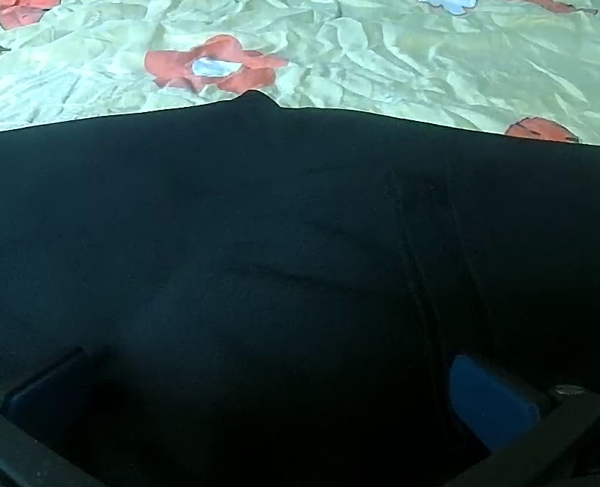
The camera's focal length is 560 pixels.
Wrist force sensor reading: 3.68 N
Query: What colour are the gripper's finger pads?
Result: The gripper's finger pads are blue.
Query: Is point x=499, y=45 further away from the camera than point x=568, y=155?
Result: Yes.
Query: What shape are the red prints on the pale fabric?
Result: Flower-shaped.
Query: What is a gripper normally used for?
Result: It is normally used for grasping and holding objects.
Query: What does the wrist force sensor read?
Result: The wrist force sensor reads 3.68 N.
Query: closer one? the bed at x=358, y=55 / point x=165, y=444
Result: point x=165, y=444
